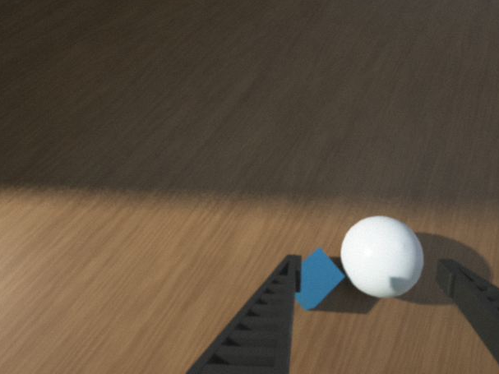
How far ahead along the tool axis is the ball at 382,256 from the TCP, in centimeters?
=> about 4.6 cm
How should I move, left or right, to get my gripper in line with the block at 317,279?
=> left
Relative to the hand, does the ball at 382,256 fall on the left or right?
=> right
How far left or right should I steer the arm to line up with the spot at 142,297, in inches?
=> 5.5 in to the left
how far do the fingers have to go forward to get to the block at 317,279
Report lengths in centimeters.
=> about 5.1 cm
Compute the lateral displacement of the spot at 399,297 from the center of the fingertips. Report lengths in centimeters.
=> 4.3 cm to the right
